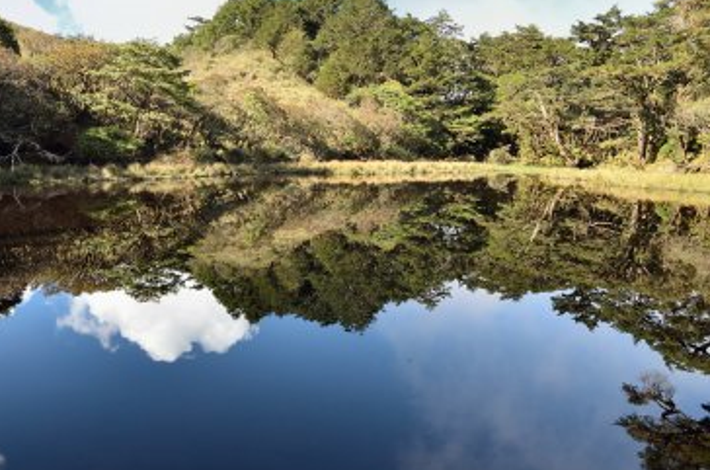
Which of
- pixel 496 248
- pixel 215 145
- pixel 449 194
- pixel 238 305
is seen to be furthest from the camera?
pixel 215 145

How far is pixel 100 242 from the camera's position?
13292mm

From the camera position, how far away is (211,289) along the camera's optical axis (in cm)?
991

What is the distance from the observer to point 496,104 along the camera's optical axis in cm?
5861

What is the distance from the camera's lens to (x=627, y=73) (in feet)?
128

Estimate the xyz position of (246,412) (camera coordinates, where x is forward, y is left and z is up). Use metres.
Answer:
(5.55, 1.00, -1.63)

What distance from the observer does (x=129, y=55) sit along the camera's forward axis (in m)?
33.5

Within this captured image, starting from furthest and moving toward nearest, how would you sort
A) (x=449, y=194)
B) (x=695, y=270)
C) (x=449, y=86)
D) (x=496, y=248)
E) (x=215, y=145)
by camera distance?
(x=449, y=86)
(x=215, y=145)
(x=449, y=194)
(x=496, y=248)
(x=695, y=270)

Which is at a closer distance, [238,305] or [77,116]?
[238,305]

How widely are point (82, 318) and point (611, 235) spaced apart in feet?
46.1

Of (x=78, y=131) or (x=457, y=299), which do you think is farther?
(x=78, y=131)

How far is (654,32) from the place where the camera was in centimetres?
3814

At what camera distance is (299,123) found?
150 feet

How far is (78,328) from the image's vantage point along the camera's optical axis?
25.6 feet

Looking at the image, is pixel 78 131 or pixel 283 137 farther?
pixel 283 137

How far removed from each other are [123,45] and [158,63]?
217 centimetres

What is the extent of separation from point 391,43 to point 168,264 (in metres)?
64.3

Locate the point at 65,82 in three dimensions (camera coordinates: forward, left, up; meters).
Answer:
(32.58, 16.31, 8.59)

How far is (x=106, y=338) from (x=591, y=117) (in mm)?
47041

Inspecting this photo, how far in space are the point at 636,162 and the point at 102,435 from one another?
1812 inches

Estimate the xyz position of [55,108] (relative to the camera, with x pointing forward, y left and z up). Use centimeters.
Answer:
(3039, 1571, 667)

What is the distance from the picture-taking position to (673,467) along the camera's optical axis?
5.00 m

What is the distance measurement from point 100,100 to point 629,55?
34.4 m
